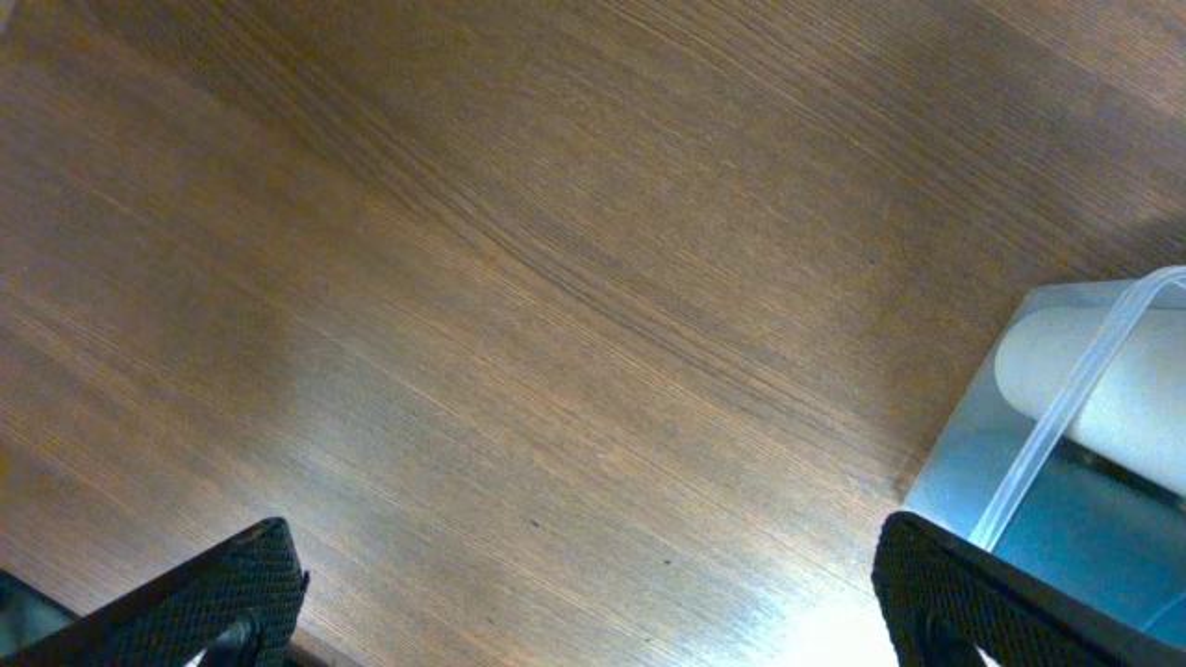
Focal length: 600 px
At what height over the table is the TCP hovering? The tips are 0.292 m up.
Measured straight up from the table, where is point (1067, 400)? Its height is 0.096 m.
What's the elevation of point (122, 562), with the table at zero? It's 0.000 m up.
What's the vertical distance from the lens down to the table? The camera is at 0.383 m.
